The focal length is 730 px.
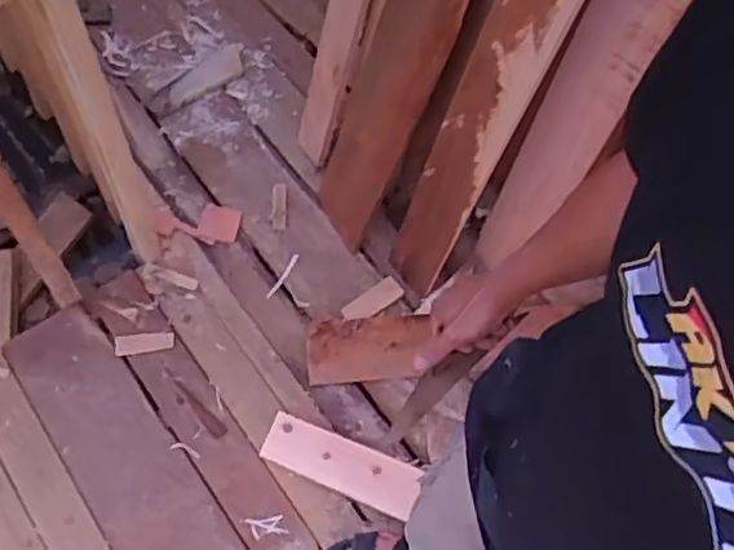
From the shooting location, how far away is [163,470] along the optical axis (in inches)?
52.15

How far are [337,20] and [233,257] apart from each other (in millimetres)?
528

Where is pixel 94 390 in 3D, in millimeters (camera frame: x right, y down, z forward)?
(-523, 223, 1374)

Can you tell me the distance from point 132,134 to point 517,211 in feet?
2.860

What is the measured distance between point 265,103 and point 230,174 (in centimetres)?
21.1

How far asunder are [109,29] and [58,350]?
32.95 inches

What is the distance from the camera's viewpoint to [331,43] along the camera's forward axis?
4.789ft

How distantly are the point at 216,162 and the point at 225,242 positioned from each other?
21.3 cm

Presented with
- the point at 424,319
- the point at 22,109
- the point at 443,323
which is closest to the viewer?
the point at 443,323

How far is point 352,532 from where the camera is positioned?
1.309 meters

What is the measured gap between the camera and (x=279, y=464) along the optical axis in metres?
1.345

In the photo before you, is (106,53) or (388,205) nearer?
(388,205)

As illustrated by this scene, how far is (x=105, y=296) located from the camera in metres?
1.469

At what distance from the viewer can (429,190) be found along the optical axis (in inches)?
52.69

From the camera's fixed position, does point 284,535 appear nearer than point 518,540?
No

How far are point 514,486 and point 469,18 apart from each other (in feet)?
2.686

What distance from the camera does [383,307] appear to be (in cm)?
149.1

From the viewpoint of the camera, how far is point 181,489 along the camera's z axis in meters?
1.315

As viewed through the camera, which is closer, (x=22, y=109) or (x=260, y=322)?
(x=260, y=322)

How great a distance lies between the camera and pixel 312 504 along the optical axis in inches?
52.30

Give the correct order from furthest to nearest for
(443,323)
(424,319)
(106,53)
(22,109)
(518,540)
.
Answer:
(22,109), (106,53), (424,319), (443,323), (518,540)

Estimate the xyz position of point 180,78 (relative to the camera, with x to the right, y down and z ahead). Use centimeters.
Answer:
(-44.7, -47.2, 171.9)

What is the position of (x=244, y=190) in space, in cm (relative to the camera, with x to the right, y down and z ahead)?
(-27.1, -18.8, 160.5)
